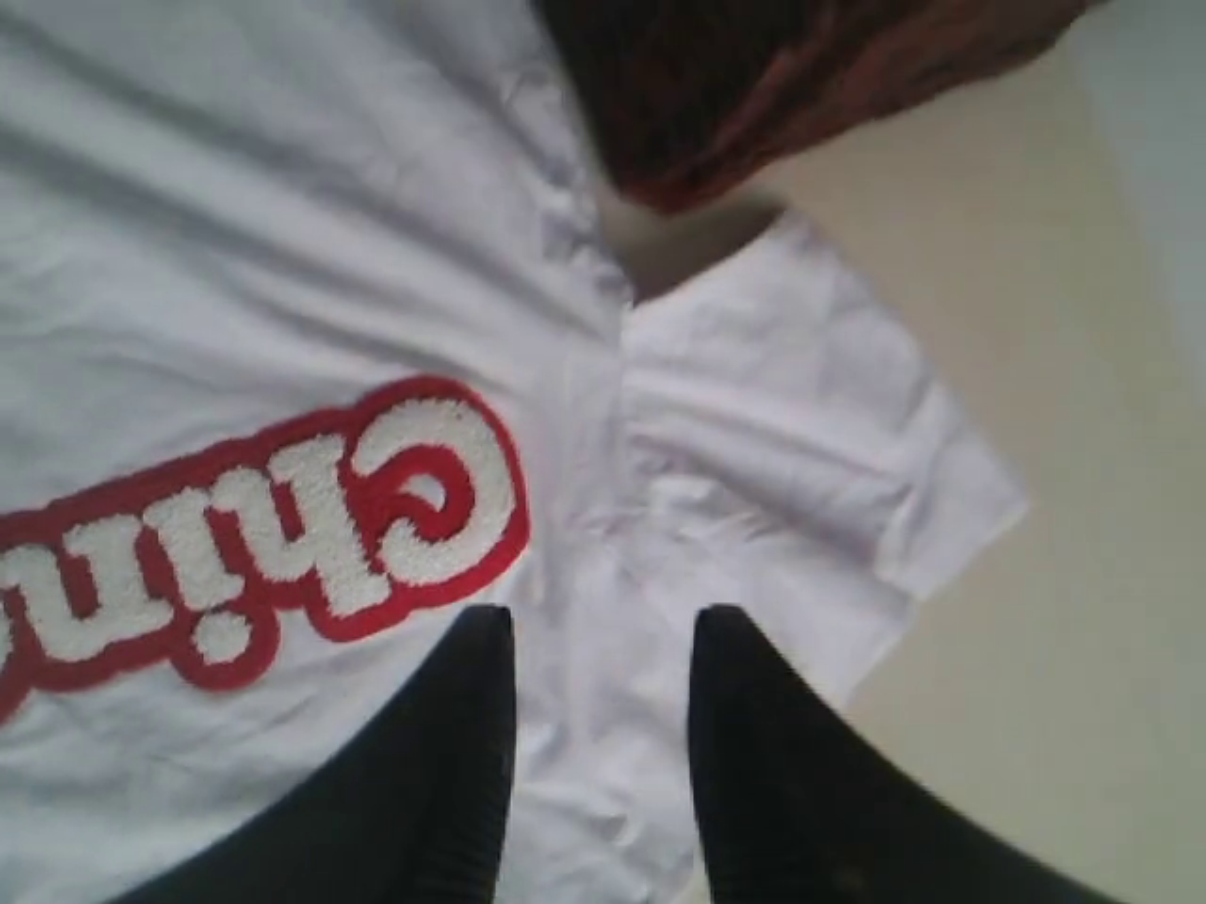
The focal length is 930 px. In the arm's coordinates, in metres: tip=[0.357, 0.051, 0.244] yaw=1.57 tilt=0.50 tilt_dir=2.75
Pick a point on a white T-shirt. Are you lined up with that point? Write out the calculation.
White T-shirt: pixel (342, 390)
Spot straight below the gripper: (463, 561)
Error right in the image ≈ -0.047 m
Error up in the image ≈ 0.064 m
Image right, in the arm's axes = (cos(yaw), sin(yaw)) = (cos(1.57), sin(1.57)) = (0.001, 1.000)
Image up, in the arm's axes = (-sin(yaw), cos(yaw)) = (-1.000, 0.001)
Move = error right × image right + error up × image up = -0.047 × (0.001, 1.000) + 0.064 × (-1.000, 0.001) = (-0.064, -0.047) m
Goal = tip + move = (0.357, 0.051) + (-0.064, -0.047) = (0.293, 0.004) m
Length of the move = √((-0.064)² + (-0.047)²) = 0.079 m
Lined up (within 0.02 m)? 0.079 ≥ 0.02, so no
